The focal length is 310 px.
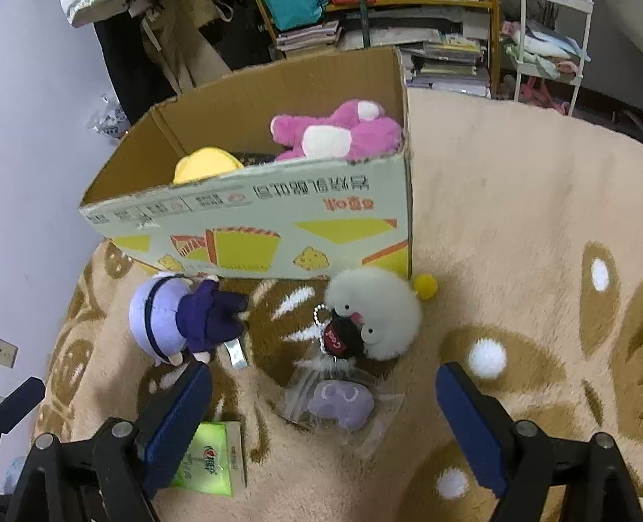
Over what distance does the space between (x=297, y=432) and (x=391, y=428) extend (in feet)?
0.207

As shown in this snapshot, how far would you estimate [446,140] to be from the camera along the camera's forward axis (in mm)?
282

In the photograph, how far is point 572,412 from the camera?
13.6 centimetres

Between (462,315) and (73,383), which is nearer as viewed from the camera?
(462,315)

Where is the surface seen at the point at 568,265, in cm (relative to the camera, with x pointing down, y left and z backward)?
(0.0, -19.3, -18.5)

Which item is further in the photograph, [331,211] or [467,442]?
[331,211]

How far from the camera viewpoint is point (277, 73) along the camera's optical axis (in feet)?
0.742

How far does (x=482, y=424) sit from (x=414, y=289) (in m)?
0.127

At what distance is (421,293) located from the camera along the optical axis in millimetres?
190

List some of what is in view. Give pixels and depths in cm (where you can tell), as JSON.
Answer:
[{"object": "grey fluffy keychain toy", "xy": [376, 313], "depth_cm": 17.5}, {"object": "cardboard box", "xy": [276, 218], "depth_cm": 16.9}, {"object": "yellow plush", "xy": [205, 168], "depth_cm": 24.5}, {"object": "clear bag", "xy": [340, 398]}]

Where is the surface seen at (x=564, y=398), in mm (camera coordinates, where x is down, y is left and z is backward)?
(88, -163, -143)

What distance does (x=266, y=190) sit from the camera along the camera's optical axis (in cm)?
14.8

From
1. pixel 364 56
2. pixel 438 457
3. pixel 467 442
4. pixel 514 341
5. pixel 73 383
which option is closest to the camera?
pixel 467 442

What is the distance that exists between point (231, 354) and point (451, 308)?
0.161 meters

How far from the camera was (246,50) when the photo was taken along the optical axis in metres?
0.890

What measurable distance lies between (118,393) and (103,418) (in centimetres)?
3.7

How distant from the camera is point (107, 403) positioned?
230 millimetres

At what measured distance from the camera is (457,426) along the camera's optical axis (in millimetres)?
84
